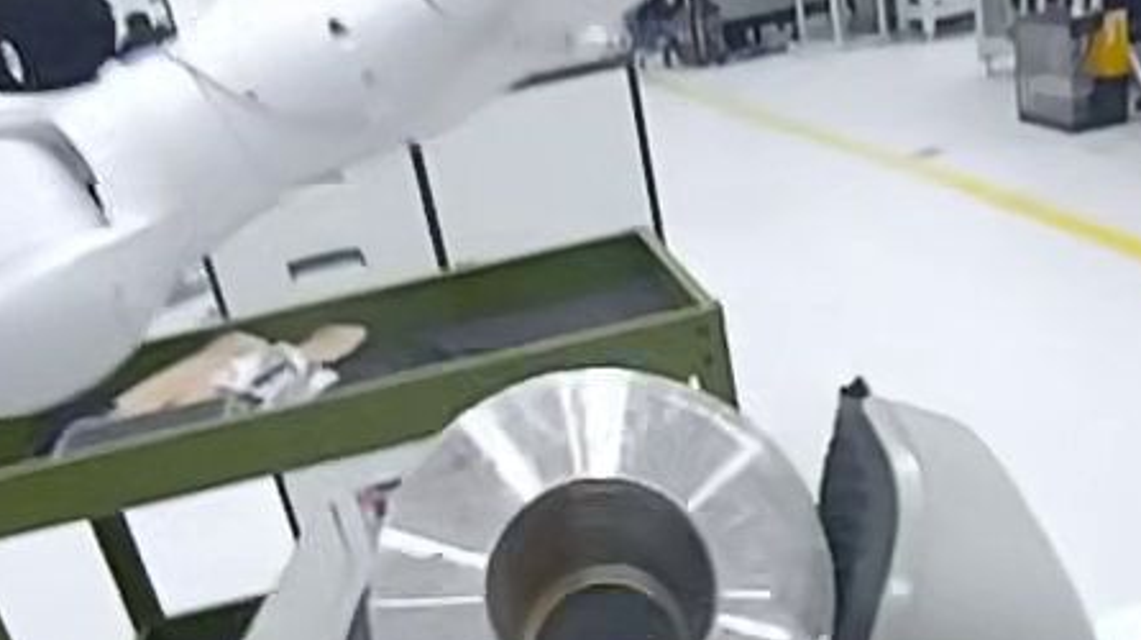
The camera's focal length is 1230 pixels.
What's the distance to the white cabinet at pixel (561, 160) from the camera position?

190.9 cm.

